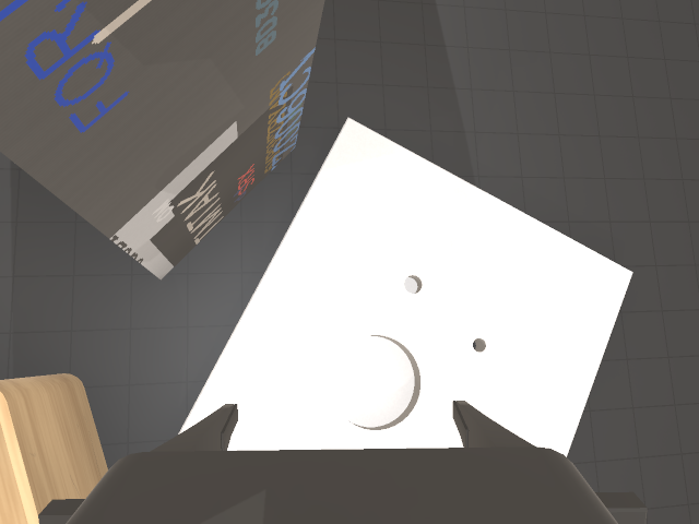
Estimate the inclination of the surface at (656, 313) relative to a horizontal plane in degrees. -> 0
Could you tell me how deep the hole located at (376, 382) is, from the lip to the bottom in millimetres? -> 8
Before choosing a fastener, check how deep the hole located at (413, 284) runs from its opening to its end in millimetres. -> 6
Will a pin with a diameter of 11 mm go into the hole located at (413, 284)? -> no
